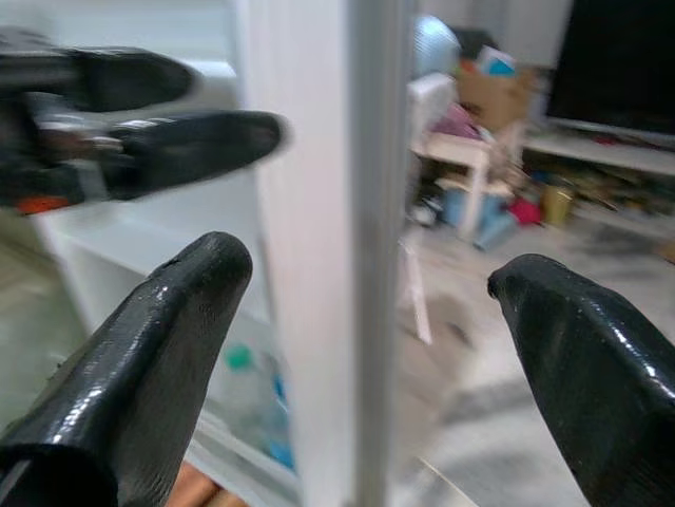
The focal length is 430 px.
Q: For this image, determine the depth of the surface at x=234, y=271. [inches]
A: The camera is 3.9 inches from the surface at x=234, y=271.
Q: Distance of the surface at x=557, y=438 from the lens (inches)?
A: Its depth is about 3.4 inches.
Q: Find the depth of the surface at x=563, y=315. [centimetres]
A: It's roughly 7.6 centimetres from the lens.
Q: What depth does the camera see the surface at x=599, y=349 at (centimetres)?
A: It's roughly 6.7 centimetres from the lens.
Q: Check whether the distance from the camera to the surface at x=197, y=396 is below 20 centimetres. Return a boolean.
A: True
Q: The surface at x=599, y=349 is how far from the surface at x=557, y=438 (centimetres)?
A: Roughly 3.0 centimetres in a straight line.
